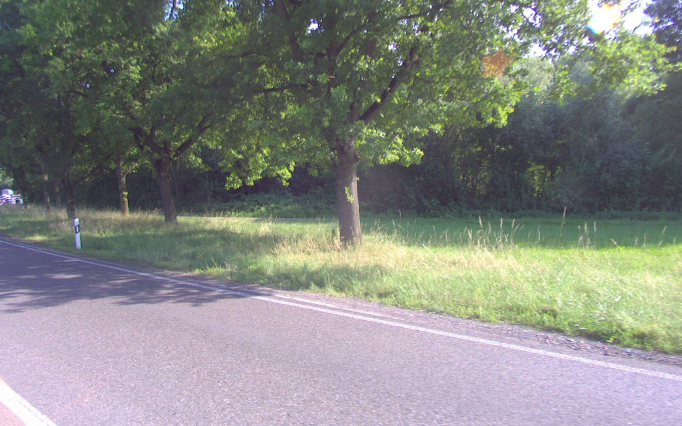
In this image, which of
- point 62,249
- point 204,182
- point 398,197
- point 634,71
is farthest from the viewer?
point 204,182

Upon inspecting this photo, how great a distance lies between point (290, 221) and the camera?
1159 inches

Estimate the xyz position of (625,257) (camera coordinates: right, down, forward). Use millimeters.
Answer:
(8686, 1321, 14193)

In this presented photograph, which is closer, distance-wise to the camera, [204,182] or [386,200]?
[386,200]

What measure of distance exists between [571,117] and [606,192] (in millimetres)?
4615

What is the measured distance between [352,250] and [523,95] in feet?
17.4

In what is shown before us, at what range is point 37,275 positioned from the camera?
28.5 feet

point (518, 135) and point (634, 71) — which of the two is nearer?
point (634, 71)

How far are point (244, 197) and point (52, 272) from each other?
99.1 feet

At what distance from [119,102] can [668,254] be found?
22.1m

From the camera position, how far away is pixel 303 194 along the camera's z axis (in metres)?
43.3

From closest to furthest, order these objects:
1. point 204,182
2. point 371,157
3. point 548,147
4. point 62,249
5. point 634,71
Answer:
point 634,71
point 371,157
point 62,249
point 548,147
point 204,182

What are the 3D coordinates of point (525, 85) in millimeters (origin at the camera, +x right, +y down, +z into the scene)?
(3284, -2212, 7979)

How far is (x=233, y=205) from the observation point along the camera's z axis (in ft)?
125

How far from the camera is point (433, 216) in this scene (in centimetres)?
2853

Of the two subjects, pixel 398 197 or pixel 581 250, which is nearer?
pixel 581 250

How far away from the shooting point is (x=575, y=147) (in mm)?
27119

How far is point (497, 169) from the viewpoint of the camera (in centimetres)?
2877

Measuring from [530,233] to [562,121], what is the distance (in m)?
12.3

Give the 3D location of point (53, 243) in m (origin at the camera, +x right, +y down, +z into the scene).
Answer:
(-11.57, 1.18, 16.66)

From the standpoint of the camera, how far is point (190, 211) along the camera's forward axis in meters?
39.4

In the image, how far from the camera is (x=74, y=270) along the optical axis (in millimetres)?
9338

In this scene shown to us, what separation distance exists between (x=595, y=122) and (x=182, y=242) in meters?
25.4
